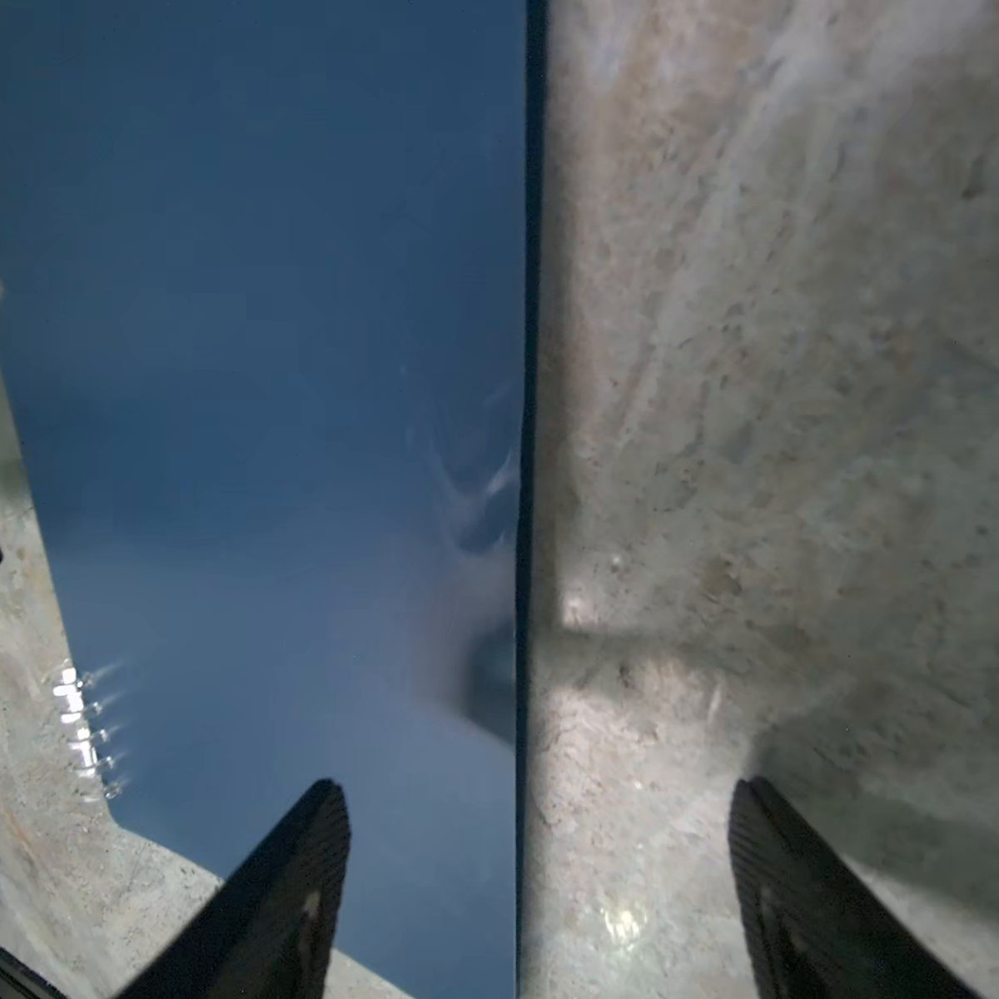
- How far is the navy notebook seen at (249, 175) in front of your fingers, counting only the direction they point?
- 5.6 cm
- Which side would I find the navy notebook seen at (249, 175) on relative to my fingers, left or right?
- Left
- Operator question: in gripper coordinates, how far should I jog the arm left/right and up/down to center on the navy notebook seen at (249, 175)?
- Left: 5.2 cm, up: 9.1 cm
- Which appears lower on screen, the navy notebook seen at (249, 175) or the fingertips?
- The fingertips
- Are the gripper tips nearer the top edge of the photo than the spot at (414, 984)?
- Yes
